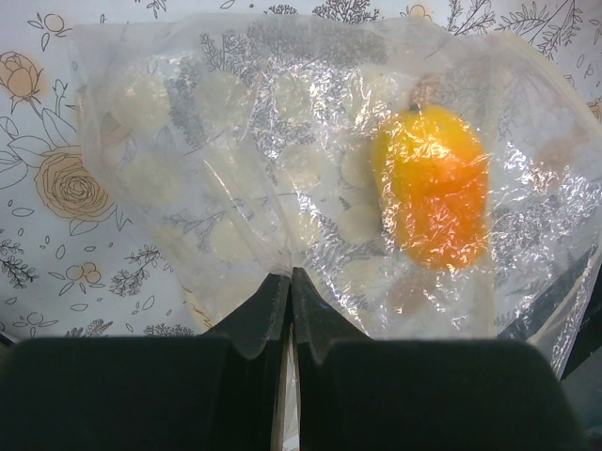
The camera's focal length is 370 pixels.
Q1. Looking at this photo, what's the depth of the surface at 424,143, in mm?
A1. 200mm

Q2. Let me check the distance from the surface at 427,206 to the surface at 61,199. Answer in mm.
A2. 201mm

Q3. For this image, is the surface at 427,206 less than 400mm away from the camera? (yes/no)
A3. Yes

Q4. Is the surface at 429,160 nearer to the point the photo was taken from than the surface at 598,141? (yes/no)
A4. Yes

